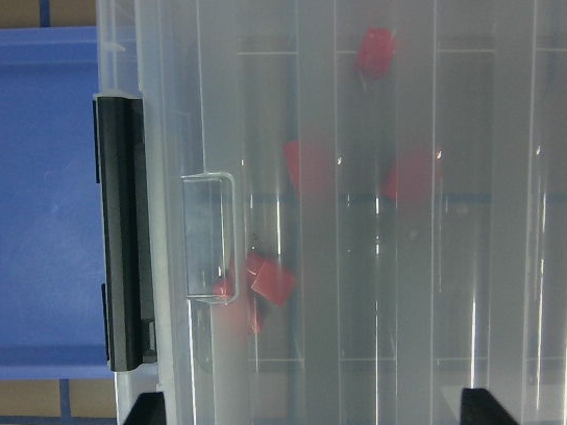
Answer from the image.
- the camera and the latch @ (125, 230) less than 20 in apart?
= Yes.
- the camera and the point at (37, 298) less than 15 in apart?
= No.
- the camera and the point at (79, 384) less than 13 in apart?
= No.
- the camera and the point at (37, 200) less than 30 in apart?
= Yes.
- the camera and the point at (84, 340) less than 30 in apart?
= Yes.
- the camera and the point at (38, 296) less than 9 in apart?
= No.
